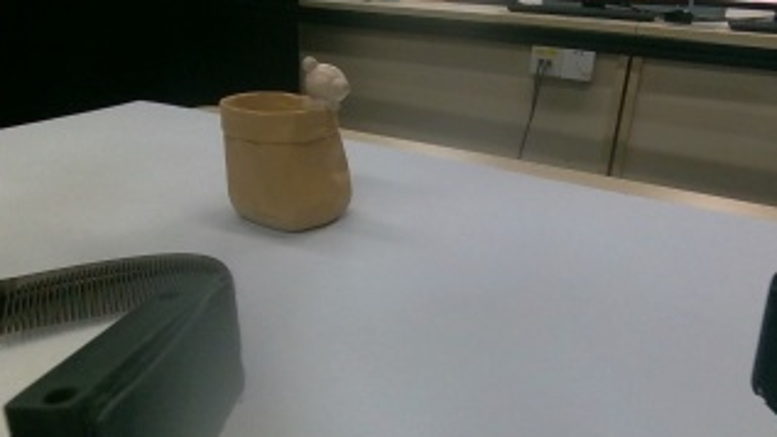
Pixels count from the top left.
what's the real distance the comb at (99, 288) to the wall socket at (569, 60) 134.4 centimetres.
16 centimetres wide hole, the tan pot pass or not Yes.
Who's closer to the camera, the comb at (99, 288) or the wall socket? The comb.
